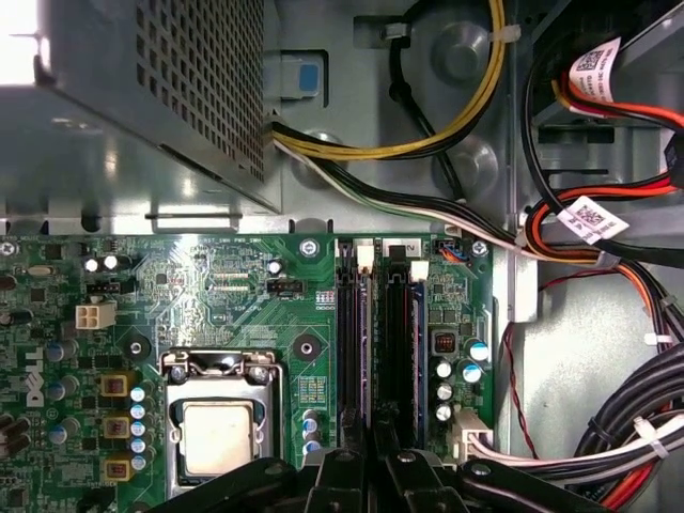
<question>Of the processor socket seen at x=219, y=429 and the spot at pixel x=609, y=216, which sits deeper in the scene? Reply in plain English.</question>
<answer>the processor socket seen at x=219, y=429</answer>
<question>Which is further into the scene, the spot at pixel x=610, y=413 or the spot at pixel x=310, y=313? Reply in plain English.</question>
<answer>The spot at pixel x=310, y=313 is further away.</answer>
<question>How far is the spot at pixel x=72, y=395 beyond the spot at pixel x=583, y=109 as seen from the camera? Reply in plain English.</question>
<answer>Around 57 millimeters, I think.</answer>
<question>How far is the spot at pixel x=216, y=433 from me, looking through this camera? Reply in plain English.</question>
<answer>It's 179 millimeters away.</answer>
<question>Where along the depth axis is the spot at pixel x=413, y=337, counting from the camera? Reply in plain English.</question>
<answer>Around 168 millimeters.</answer>
